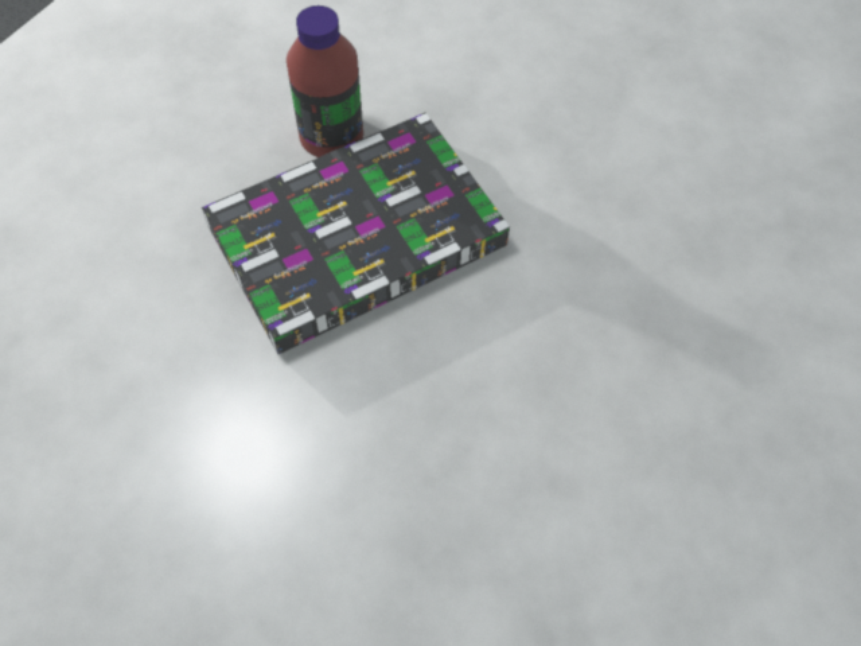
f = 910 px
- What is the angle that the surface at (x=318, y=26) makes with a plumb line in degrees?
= 90
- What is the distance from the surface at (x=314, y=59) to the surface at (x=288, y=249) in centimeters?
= 13.5
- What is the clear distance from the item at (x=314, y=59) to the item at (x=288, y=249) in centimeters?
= 1.0
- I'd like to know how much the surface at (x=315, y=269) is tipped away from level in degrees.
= 0
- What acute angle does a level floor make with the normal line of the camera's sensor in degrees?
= 61
